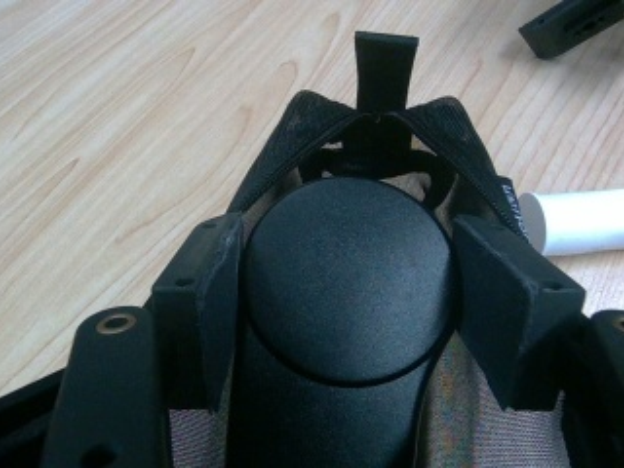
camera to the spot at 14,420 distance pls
About 0.063m.
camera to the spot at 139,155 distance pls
About 0.222m.
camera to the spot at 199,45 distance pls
About 0.262m.
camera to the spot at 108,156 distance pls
About 0.223m.
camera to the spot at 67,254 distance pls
About 0.195m.
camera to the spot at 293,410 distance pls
About 0.085m.
